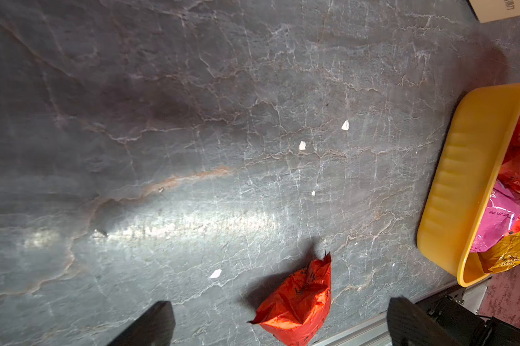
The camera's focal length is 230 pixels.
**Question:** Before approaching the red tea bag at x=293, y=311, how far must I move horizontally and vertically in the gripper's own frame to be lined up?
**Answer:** It's 1.0 centimetres to the right and 8.5 centimetres down in the gripper's frame.

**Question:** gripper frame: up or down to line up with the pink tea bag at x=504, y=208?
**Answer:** You'd move down.

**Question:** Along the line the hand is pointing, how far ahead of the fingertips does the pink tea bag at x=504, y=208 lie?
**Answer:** 15.0 centimetres more.

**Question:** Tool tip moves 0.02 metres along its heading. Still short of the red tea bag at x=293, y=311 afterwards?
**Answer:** Yep.

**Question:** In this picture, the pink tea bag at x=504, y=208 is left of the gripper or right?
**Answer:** Right, that's it.

